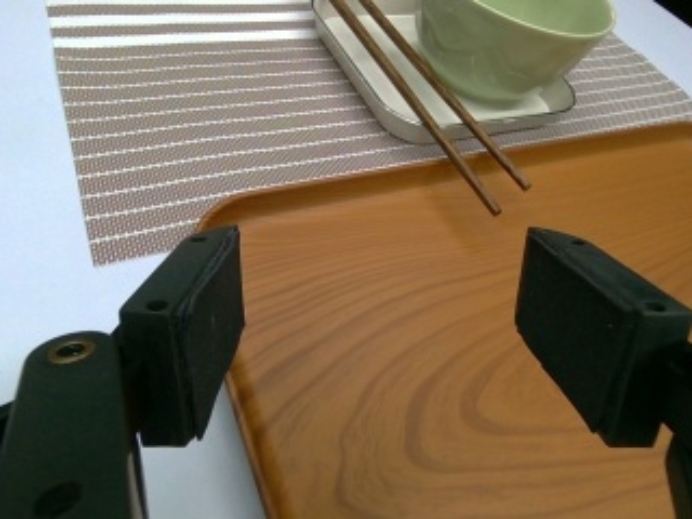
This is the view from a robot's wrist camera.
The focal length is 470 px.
Of the spot at (271, 202) and the spot at (9, 314), the more remote from the camera is the spot at (271, 202).
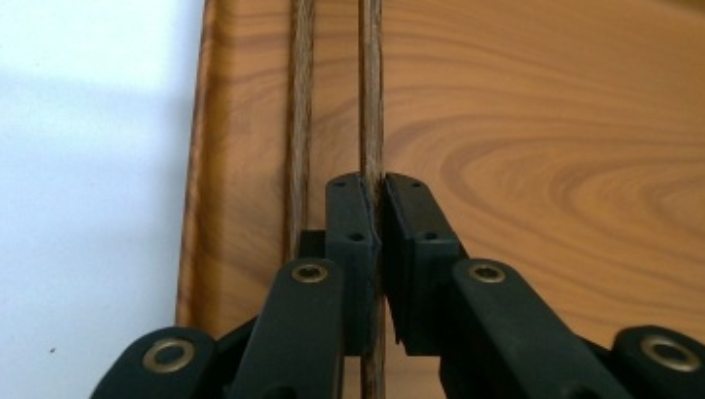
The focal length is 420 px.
Of the spot at (559, 24) and the spot at (357, 109), the more remote from the camera is the spot at (559, 24).
